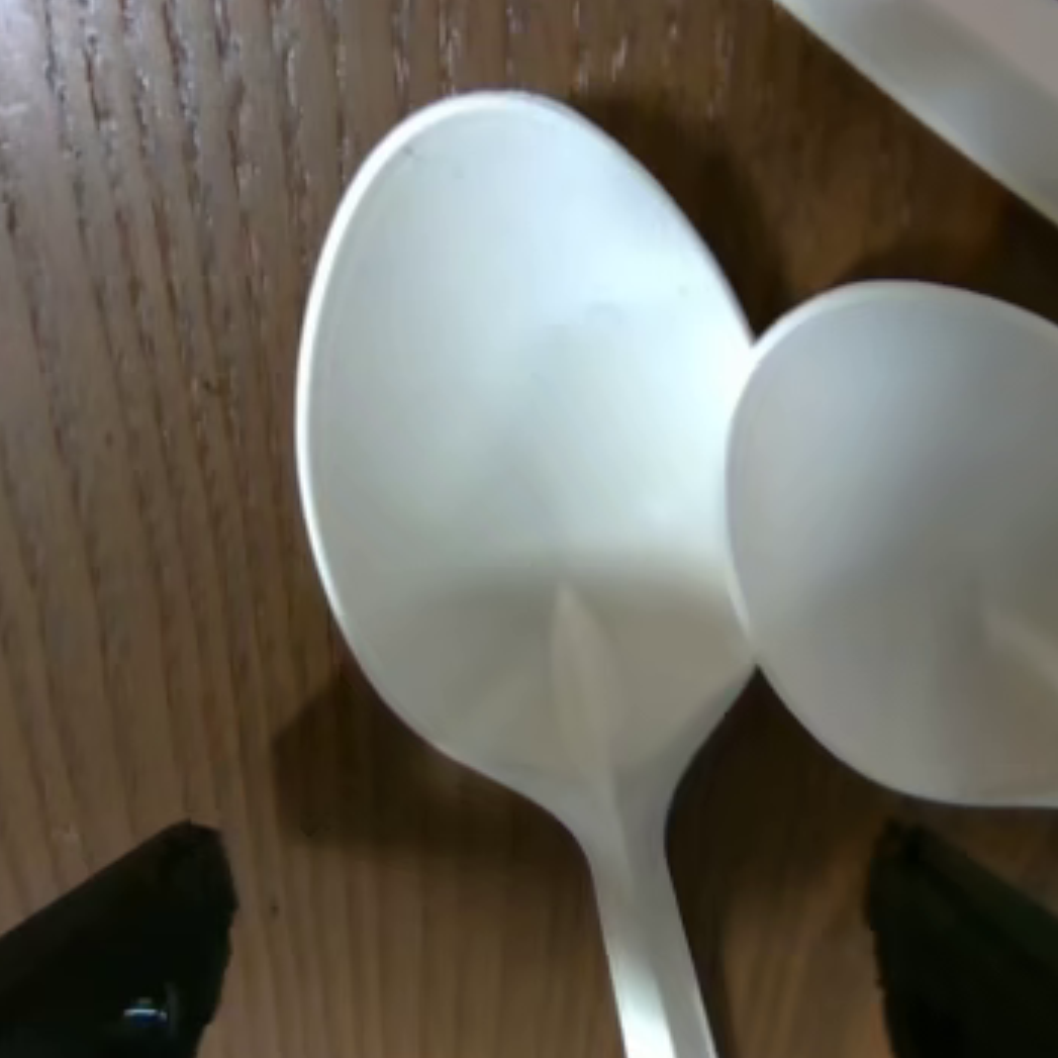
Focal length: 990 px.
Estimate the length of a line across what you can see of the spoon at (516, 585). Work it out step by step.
Physical size ≈ 3.7 cm
Opposite edges: (325, 585), (729, 585)
Size in pixels = 729 - 325 = 404 px
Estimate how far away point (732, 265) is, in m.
0.08
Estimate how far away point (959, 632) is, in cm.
9.7
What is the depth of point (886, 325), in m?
0.08
